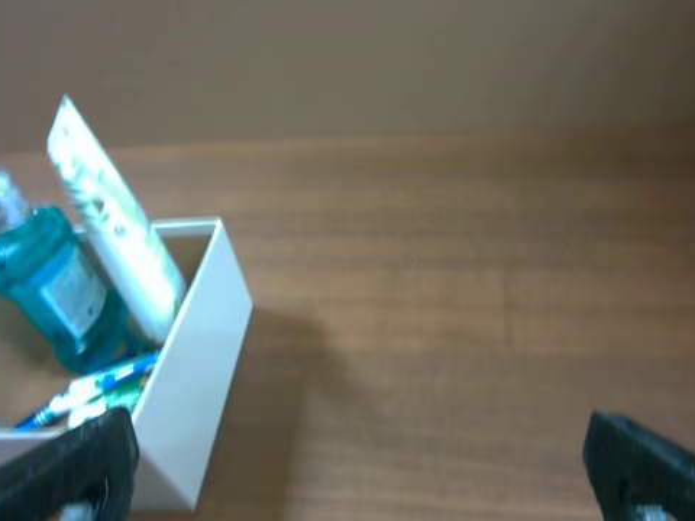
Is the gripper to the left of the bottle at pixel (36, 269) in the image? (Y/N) N
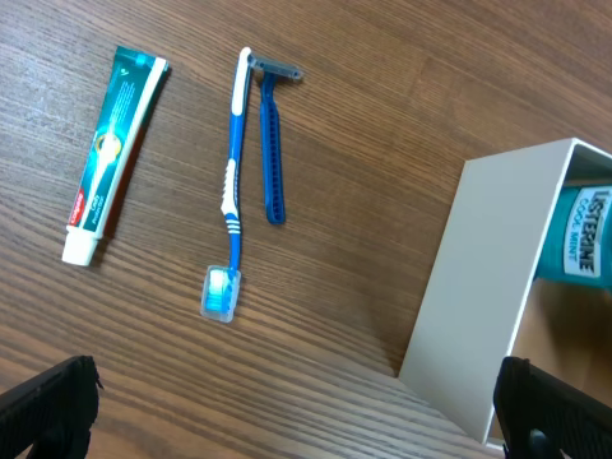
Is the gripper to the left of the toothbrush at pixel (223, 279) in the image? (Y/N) N
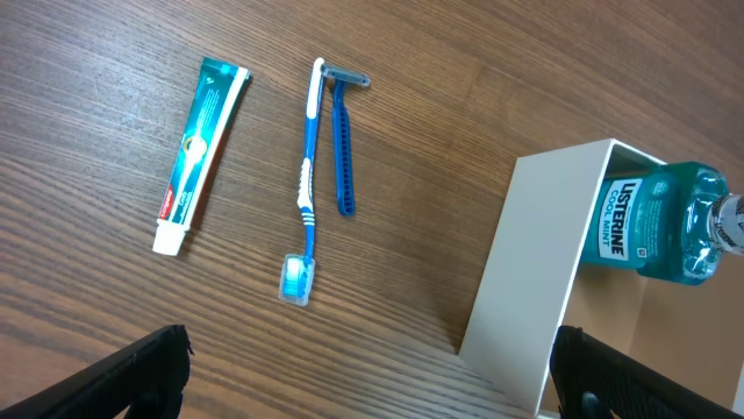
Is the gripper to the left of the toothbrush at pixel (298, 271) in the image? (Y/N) N
